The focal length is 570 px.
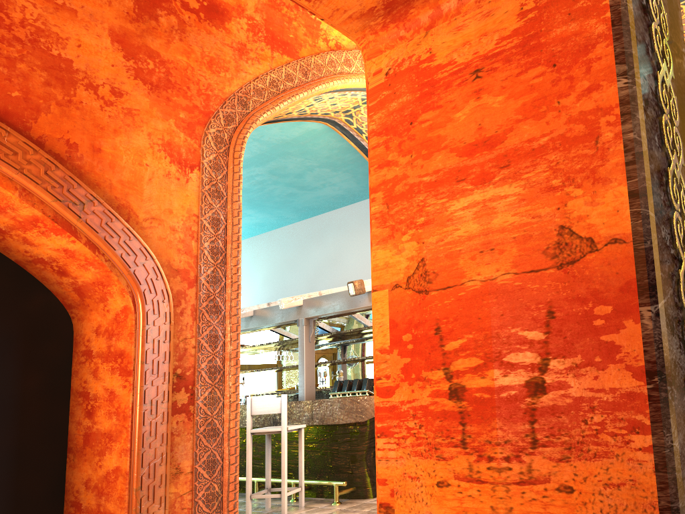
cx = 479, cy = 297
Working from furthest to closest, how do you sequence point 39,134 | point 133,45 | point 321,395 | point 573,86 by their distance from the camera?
point 321,395 > point 133,45 > point 39,134 > point 573,86

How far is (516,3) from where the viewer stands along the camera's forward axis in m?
2.00

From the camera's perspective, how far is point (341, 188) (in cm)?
884

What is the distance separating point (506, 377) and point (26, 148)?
3.04 meters

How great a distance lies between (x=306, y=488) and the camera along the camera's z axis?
24.0ft

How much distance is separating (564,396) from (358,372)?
7656 millimetres

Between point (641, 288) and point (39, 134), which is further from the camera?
point (39, 134)

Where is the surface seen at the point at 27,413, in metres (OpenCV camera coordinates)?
(-2.88, 0.74, 3.64)

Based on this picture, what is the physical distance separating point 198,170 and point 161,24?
3.30 ft

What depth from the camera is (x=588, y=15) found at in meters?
1.84

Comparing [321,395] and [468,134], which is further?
[321,395]

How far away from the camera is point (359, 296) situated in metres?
7.15

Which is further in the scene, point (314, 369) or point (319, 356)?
point (319, 356)

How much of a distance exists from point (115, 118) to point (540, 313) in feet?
10.6

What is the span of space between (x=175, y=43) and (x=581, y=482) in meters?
4.05

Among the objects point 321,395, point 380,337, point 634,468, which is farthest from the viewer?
point 321,395

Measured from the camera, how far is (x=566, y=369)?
1.76 metres

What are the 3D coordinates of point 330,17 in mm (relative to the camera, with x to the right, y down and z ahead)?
(-603, -1099, 2231)

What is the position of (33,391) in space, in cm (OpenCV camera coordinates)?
(-288, 61, 368)

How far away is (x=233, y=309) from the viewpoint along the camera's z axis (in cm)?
397

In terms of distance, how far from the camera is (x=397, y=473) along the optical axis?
2.10 metres

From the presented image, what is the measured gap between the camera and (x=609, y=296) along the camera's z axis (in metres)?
1.71

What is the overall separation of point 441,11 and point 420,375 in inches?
54.3
